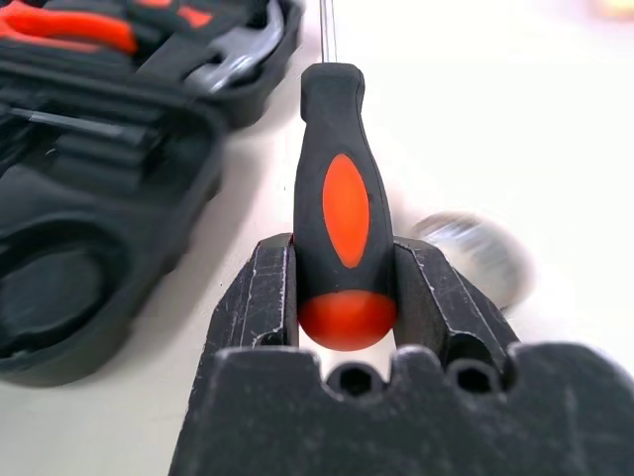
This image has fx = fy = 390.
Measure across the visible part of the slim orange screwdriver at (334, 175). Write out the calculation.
Actual size: about 2.1 cm
Edges: (297, 177), (379, 173)
Size in the image = sqrt((379 - 297)^2 + (177 - 173)^2) = 82 px
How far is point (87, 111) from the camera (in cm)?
19.8
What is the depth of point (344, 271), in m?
0.09
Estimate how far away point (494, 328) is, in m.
0.06
